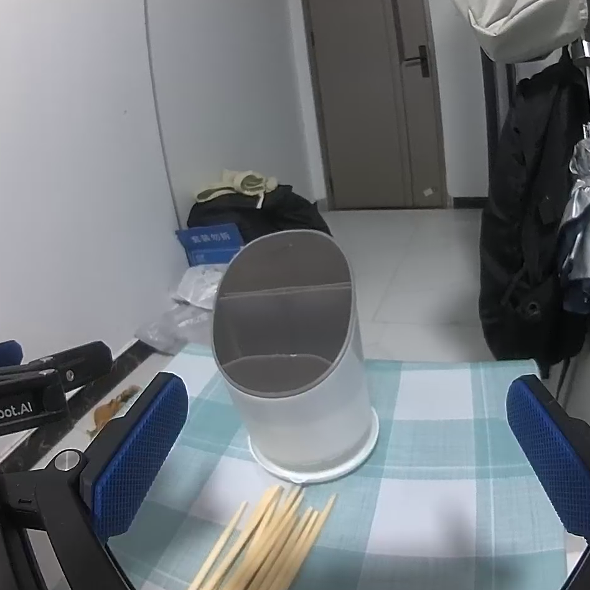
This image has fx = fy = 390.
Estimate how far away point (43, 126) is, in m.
0.789
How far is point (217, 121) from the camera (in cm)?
160.8
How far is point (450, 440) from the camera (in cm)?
29.9
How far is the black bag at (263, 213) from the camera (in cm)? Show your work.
Physical size: about 51.5 cm
Endpoints: (187, 222), (317, 208)
Size in the image = sqrt((317 - 187)^2 + (222 - 208)^2) = 131 px
Distance from the camera = focal length * physical size / size in the image = 390 * 51.5 / 131 = 153.3 cm
